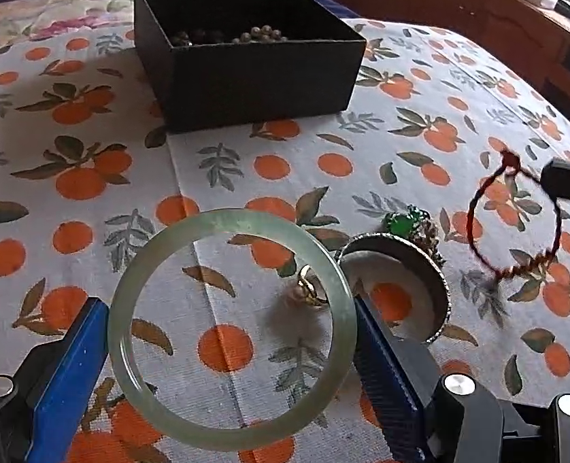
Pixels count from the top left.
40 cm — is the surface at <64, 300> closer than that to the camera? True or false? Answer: true
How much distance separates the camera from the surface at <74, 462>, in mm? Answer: ~117 mm
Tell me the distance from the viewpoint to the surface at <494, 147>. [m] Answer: ~0.303 m
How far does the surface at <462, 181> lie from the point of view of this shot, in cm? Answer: ~26.4 cm
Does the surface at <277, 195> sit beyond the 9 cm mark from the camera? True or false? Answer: true
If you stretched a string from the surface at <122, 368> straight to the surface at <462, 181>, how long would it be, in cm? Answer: ~23.9 cm
